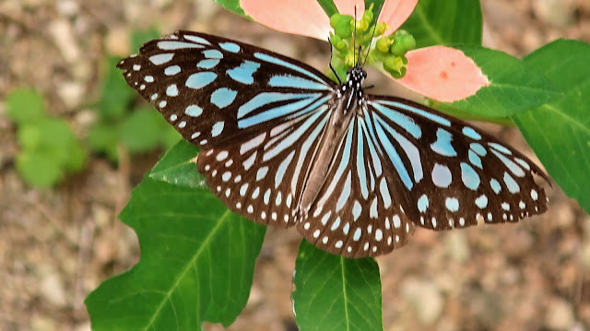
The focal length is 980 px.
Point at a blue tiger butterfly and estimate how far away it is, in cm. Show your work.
Location: (328, 146)
Opposite edges: (118, 65), (542, 212)
Size in the image = sqrt((542 - 118)^2 + (212 - 65)^2) = 449 px
Real size: about 8.8 cm
Depth = focal length * real size / size in the image = 980 * 8.8 / 449 = 19.2 cm
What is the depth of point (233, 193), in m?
0.195
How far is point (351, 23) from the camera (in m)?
0.197
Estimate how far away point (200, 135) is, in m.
0.191
